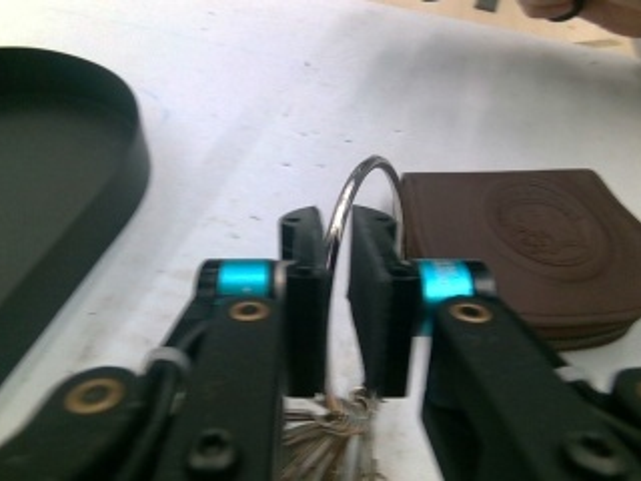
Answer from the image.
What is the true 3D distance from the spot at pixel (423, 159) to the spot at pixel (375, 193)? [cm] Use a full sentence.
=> A straight line from the spot at pixel (423, 159) to the spot at pixel (375, 193) would be 4.3 centimeters long.
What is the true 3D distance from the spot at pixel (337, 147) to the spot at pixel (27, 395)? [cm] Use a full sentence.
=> A straight line from the spot at pixel (337, 147) to the spot at pixel (27, 395) would be 19.0 centimeters long.
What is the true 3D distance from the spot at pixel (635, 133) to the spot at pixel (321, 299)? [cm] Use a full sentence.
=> A straight line from the spot at pixel (635, 133) to the spot at pixel (321, 299) would be 29.9 centimeters long.
